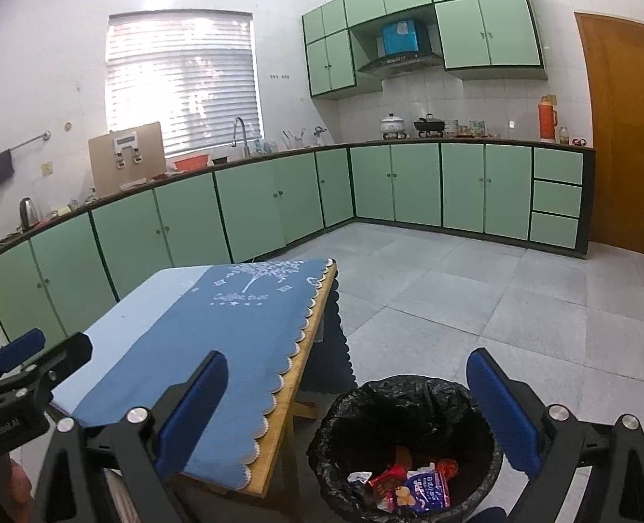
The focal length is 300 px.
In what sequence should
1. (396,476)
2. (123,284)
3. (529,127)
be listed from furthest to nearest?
(529,127), (123,284), (396,476)

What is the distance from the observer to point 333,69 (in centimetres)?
258.7

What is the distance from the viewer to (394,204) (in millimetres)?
2593

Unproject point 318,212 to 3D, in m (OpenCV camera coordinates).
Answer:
(-0.033, -0.435, 2.621)

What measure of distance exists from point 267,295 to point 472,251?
1775 mm

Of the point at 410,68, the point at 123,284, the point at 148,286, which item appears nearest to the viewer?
the point at 148,286

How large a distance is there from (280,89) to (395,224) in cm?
182.3

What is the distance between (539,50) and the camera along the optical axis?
1.24 metres

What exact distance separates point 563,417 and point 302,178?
2.48 metres

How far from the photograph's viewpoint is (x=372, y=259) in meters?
2.04

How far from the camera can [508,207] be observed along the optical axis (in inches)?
72.59

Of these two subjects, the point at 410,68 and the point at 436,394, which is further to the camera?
the point at 410,68

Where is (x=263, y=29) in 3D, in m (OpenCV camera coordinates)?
(-0.662, -2.378, 2.319)

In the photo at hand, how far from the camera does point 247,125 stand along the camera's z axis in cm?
253.7

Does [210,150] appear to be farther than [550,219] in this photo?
Yes

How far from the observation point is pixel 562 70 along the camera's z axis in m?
1.43

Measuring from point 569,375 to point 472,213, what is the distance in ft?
5.18

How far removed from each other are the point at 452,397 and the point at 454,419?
48 millimetres

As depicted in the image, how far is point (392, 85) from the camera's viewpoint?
2654mm

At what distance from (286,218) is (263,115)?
1151 millimetres

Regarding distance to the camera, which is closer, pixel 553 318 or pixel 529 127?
pixel 553 318

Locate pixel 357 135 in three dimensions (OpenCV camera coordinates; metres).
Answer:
(0.393, -1.462, 3.210)

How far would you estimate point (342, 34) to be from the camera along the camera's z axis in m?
2.33
